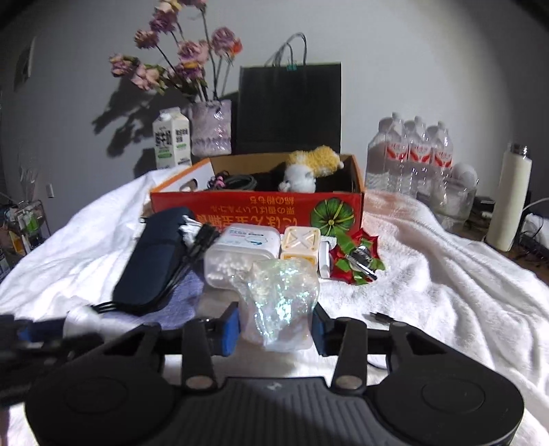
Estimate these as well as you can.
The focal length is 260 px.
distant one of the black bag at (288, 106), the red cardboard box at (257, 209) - The black bag
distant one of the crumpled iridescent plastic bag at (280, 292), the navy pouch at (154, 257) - The navy pouch
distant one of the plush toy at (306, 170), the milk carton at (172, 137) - The milk carton
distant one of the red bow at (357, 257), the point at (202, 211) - The point at (202, 211)
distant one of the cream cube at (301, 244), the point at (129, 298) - The cream cube at (301, 244)
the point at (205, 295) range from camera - 22 centimeters
